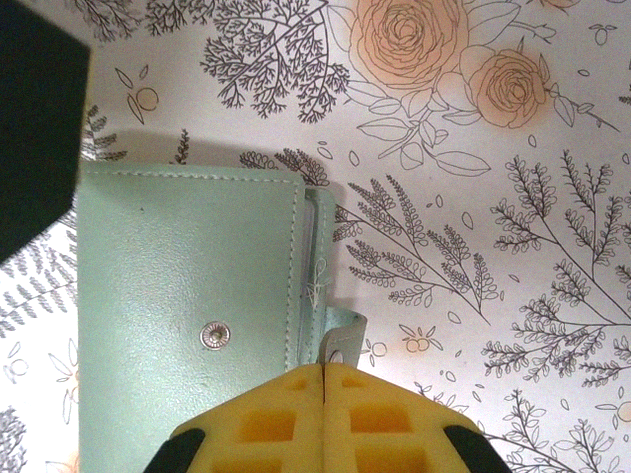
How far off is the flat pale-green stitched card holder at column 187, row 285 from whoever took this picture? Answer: Depth: 0.122 metres.
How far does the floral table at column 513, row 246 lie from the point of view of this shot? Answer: 0.143 metres, roughly.
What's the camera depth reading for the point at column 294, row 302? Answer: About 0.127 metres.
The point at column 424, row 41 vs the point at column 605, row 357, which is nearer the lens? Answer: The point at column 424, row 41.
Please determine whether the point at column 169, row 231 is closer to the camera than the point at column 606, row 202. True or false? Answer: True.
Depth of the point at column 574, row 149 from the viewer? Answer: It's 0.140 metres away.
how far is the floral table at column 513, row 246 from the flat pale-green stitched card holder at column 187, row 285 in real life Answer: They're about 0.117 metres apart.
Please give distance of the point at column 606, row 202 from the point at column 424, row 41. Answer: roughly 0.092 metres
